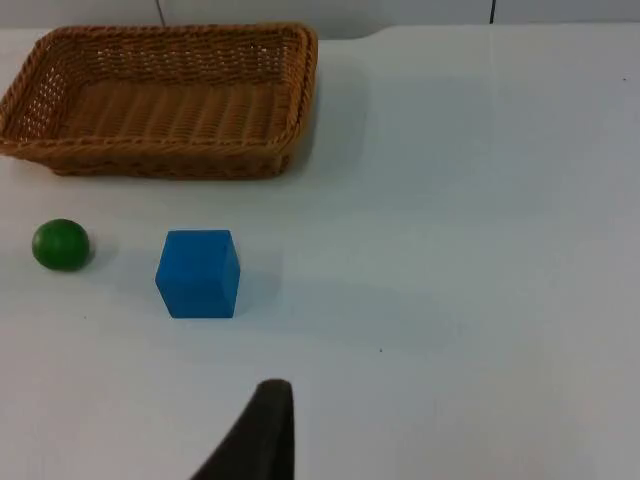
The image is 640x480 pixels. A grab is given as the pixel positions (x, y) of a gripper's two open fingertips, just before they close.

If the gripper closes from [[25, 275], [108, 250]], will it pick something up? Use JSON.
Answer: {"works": true}

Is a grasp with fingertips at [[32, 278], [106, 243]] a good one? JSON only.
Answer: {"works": true}

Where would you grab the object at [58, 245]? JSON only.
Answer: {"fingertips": [[29, 275], [103, 236]]}

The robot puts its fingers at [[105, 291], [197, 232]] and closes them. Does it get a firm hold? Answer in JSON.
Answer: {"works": false, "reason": "slips"}

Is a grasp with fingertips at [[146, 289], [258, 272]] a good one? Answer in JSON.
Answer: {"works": true}

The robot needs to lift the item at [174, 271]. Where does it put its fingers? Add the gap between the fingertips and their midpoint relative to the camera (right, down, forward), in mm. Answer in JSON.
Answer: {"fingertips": [[155, 312], [246, 249]], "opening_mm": 86, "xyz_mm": [-91, 17, 476]}

